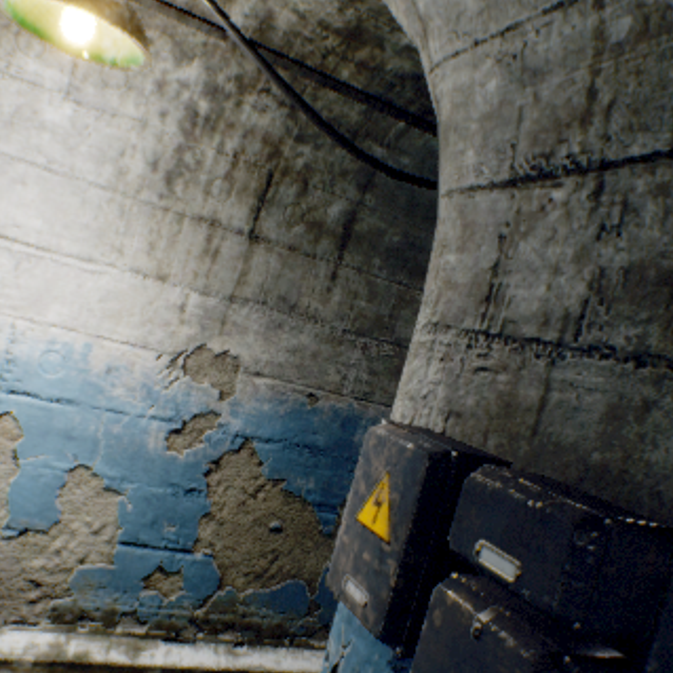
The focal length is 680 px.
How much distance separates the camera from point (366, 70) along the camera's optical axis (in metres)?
3.00

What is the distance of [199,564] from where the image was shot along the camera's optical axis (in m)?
3.45

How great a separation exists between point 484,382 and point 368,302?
2.32 metres

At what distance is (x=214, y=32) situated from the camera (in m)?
2.84

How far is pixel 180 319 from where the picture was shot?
331 centimetres

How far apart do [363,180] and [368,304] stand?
0.66 meters

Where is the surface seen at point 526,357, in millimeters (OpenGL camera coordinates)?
(367, -47, -1323)

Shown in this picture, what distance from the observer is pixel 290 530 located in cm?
365

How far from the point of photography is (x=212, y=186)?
10.7 feet

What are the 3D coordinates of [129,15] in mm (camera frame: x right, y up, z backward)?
(-640, 976, -2145)

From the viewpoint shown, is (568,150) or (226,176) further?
(226,176)

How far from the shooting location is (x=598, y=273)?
47.7 inches

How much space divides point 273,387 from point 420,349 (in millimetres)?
1961

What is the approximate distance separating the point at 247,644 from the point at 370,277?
212 cm

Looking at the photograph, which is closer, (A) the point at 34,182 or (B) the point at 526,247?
(B) the point at 526,247

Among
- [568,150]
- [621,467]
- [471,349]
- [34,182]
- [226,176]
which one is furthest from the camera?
[226,176]

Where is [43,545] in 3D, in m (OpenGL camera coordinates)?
(-1.41, -1.01, -3.13)

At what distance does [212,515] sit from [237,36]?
7.40 feet

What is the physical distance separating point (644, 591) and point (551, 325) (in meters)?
0.52

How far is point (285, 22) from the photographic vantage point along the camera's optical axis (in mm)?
2795

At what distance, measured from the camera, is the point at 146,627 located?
11.0 feet

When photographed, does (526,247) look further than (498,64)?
No

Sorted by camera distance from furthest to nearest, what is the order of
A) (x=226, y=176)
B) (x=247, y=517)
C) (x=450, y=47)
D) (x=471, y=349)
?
1. (x=247, y=517)
2. (x=226, y=176)
3. (x=450, y=47)
4. (x=471, y=349)
